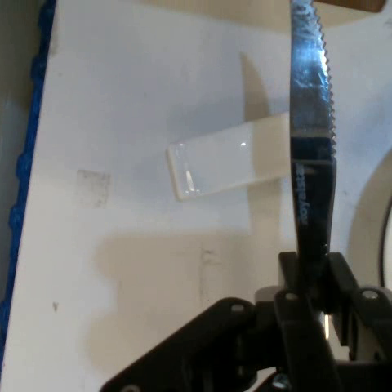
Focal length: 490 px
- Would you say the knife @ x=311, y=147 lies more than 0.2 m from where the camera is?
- no
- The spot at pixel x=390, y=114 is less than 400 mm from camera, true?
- yes
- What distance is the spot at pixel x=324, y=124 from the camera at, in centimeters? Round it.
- about 15 cm
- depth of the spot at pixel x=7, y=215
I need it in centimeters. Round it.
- about 62 cm
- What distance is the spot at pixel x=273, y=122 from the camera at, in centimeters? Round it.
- about 24 cm
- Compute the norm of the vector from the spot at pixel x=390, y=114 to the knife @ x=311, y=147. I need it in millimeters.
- about 113 mm
